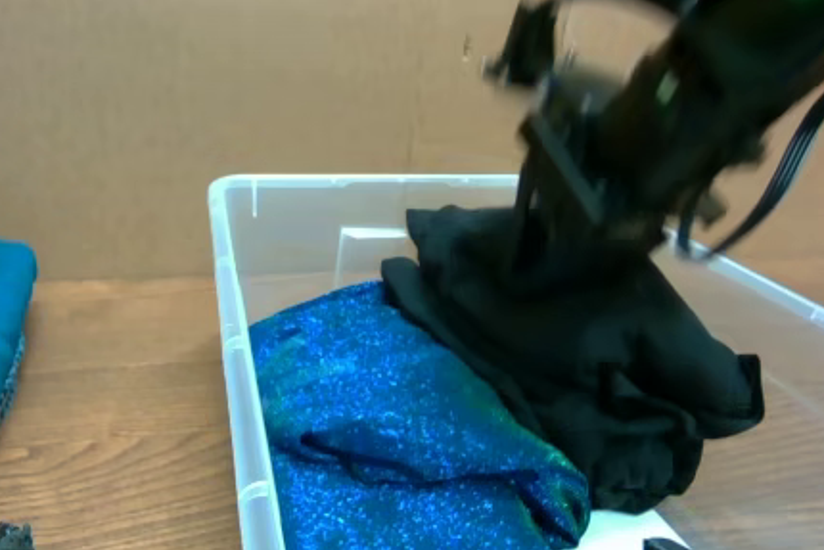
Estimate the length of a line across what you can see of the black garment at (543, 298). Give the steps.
Real size ~ 19.9 cm
Endpoints: (453, 207), (701, 458)
Apparent size = sqrt((701 - 453)**2 + (458 - 207)**2) = 353 px
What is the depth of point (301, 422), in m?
0.30
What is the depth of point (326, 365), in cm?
33.4
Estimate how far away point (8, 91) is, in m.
0.50
